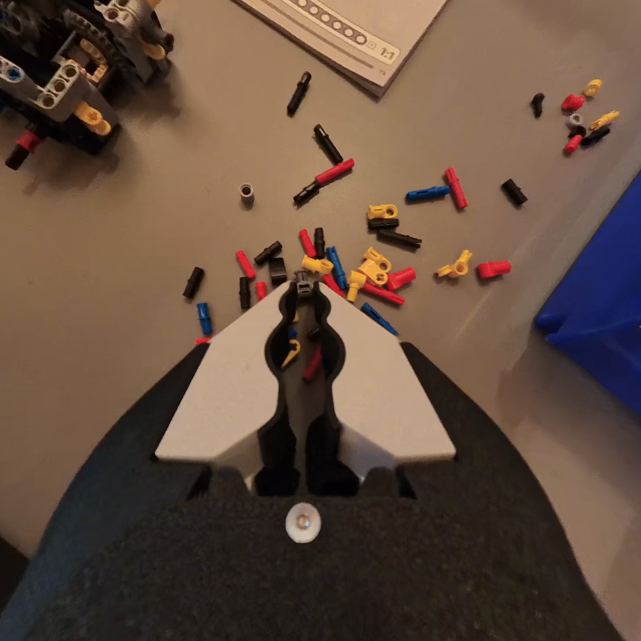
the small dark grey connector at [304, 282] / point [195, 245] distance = 61 millimetres
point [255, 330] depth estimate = 99 millimetres
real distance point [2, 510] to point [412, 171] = 266 millimetres
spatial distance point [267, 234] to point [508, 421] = 165 millimetres
